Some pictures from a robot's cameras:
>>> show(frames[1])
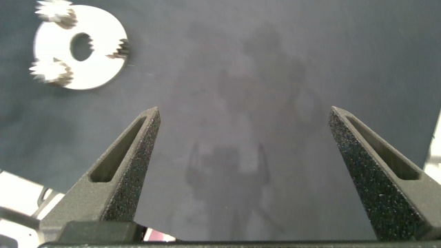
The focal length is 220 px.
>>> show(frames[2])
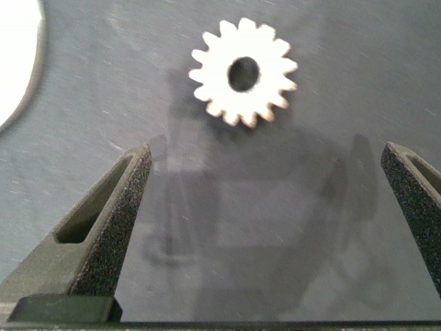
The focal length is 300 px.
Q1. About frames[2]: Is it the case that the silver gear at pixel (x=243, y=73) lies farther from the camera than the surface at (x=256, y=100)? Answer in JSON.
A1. {"result": true}

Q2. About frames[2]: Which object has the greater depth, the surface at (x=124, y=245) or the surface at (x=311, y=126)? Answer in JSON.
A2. {"result": "surface at (x=311, y=126)"}

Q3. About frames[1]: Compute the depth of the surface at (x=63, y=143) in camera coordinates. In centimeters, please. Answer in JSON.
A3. {"result_cm": 35.6}

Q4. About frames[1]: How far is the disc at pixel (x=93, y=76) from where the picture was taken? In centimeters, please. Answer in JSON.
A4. {"result_cm": 35.9}

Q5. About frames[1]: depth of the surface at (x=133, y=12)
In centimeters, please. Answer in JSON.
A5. {"result_cm": 37.3}

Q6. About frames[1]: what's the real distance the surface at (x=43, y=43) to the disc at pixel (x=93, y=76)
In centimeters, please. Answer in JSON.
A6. {"result_cm": 9.8}

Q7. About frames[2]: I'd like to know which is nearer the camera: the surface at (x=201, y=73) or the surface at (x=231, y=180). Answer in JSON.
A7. {"result": "surface at (x=201, y=73)"}

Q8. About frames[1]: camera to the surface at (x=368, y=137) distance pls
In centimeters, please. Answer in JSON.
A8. {"result_cm": 9.9}

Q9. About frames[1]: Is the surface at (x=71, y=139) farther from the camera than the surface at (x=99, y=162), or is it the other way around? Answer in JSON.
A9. {"result": "surface at (x=71, y=139)"}

